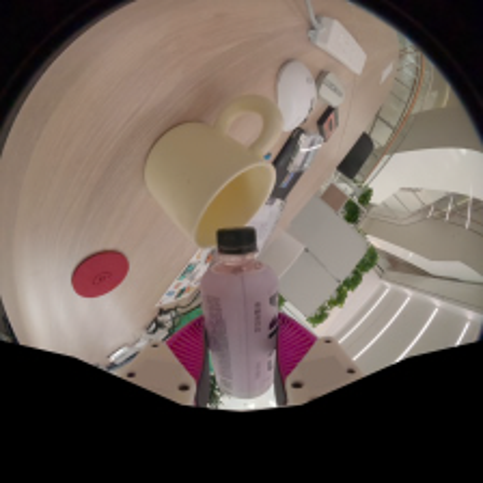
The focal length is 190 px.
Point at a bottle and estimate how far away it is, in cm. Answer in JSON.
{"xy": [238, 292], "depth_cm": 10.1}
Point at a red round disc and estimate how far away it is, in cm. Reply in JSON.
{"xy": [100, 274], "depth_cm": 18.1}
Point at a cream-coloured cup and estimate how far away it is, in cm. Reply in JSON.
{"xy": [203, 177], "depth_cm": 11.7}
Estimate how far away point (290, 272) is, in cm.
286.5
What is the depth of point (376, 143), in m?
3.141
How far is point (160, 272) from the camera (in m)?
0.315
